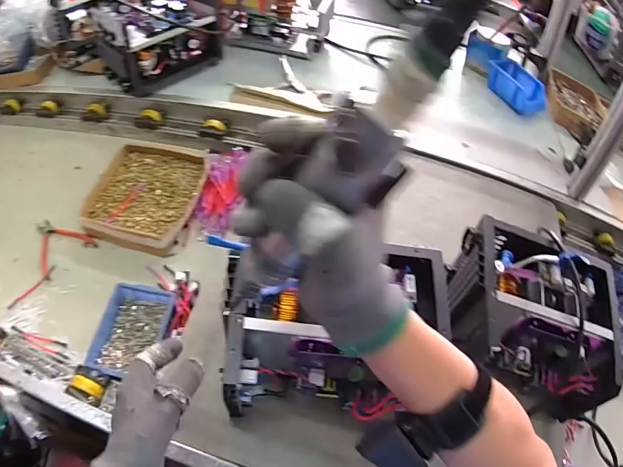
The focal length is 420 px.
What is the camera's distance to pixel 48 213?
2.363ft

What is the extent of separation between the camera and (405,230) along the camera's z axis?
0.661 m

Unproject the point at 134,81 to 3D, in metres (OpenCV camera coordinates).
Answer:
(-0.340, -0.320, 0.764)

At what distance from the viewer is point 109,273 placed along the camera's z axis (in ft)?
2.167

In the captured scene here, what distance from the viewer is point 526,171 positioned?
0.807 metres

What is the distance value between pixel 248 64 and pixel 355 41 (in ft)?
0.982

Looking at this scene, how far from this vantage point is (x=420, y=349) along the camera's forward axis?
260 millimetres

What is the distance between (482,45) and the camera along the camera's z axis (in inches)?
37.71

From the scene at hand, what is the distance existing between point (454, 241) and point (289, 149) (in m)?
0.500

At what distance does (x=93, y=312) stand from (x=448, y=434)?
57.7 centimetres

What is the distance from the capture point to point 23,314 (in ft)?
1.944

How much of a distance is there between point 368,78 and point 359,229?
826 millimetres

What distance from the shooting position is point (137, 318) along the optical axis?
23.66 inches

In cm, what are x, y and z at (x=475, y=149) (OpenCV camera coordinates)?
(35.2, -17.7, 83.1)

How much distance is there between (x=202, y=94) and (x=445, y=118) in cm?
53.0

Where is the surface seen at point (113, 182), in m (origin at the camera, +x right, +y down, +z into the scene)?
(-0.372, -0.104, 0.740)

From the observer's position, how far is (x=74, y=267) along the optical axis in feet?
2.170
